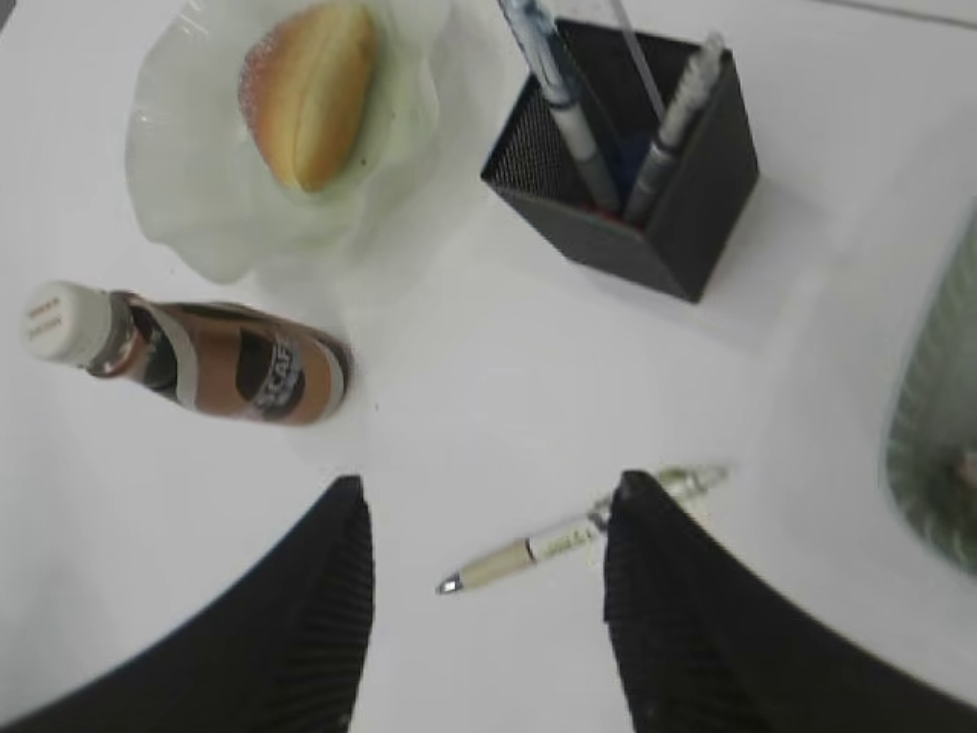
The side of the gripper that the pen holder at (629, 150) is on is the right.
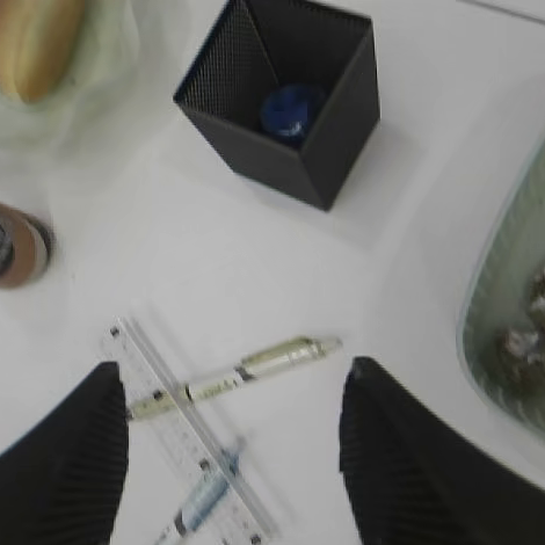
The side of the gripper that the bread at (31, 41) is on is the left.
